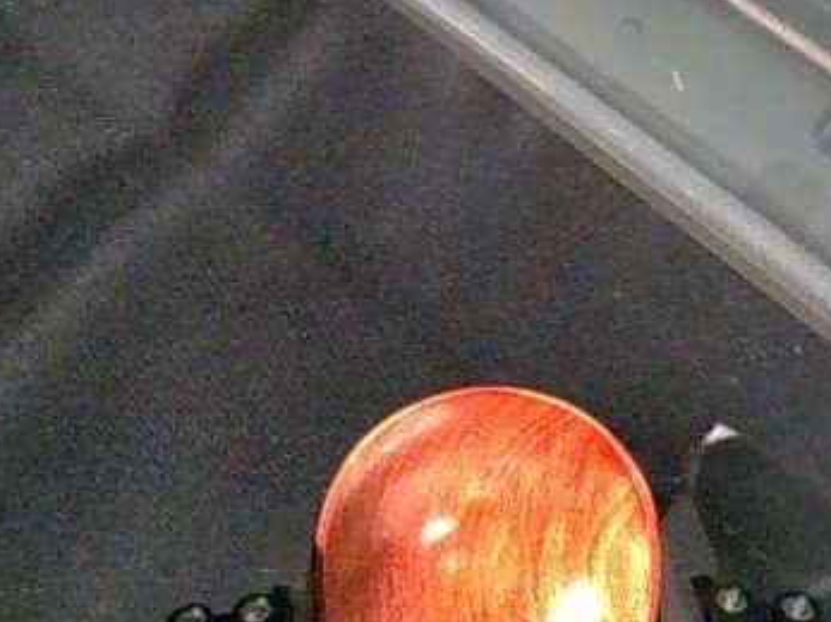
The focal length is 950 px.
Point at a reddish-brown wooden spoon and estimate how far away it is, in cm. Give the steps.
Location: (487, 534)
Endpoints: (317, 570), (659, 551)
Size in the image = √((659 - 317)² + (570 - 551)²) = 343 px
Real size ≈ 5.9 cm
Distance = focal length · real size / size in the image = 950 · 5.9 / 343 = 16.3 cm
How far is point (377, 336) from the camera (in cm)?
20.8
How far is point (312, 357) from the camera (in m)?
0.21
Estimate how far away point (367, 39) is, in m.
0.23
